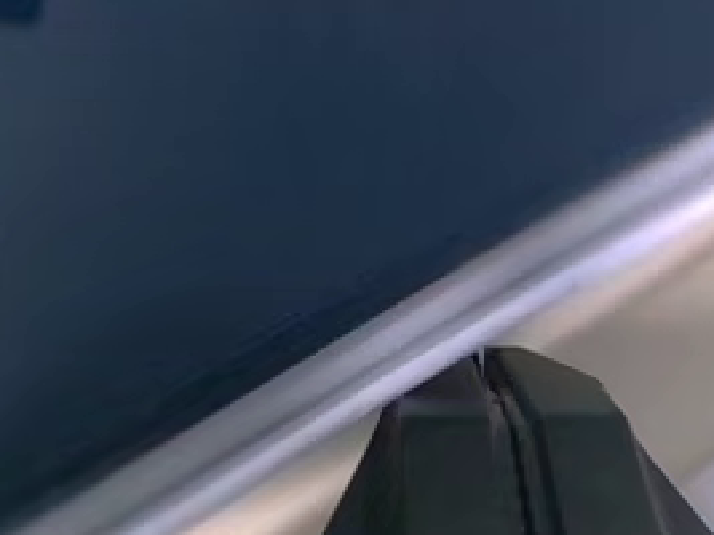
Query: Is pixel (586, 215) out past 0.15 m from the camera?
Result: no
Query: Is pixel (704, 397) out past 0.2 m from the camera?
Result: no
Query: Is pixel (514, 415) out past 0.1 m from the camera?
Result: no
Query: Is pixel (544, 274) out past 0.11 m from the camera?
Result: no
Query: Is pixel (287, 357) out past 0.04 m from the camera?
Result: yes
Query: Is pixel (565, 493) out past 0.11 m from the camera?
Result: no
